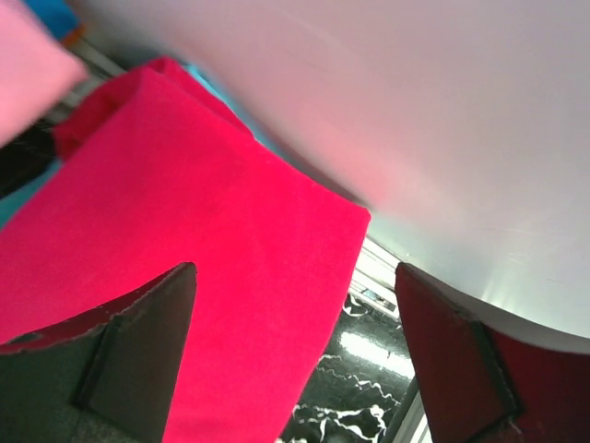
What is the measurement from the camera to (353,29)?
4.31 inches

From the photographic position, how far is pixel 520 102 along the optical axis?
4.06 inches

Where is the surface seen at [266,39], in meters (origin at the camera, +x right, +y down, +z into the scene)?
(-0.012, -0.071, 0.138)

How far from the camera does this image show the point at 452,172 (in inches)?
6.35

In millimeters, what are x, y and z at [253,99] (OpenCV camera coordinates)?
(-24, -69, 196)

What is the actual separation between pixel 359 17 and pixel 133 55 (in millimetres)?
172

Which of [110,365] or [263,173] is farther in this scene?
[263,173]

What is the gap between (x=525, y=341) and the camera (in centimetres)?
7.0

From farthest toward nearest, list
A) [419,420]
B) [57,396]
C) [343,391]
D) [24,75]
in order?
[419,420] > [343,391] > [24,75] > [57,396]

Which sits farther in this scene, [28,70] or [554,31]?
[28,70]

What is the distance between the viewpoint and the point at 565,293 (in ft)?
0.793

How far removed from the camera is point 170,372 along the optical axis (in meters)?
0.120

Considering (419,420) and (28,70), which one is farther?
(419,420)

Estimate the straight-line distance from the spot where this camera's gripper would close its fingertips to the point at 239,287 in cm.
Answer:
9.5

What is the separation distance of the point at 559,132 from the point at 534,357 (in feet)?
0.251

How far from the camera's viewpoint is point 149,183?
19.6cm

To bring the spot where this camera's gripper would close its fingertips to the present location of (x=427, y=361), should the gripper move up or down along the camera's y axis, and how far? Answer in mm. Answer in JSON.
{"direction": "down", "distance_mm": 24}

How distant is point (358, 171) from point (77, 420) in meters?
0.184

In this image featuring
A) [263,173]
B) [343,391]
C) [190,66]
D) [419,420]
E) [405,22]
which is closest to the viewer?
[405,22]

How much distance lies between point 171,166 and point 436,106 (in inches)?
5.50

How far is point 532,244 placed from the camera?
0.635 feet

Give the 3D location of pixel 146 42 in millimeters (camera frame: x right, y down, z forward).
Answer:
(-84, -100, 197)

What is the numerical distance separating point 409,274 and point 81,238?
0.162 meters

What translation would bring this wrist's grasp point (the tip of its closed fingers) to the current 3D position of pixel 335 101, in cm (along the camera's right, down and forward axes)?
(1.7, -7.3, 0.5)

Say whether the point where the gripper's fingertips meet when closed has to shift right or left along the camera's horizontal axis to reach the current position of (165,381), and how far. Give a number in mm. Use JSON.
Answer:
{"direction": "left", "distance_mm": 41}

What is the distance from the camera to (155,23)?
6.80 inches

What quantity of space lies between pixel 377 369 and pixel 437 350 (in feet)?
0.934
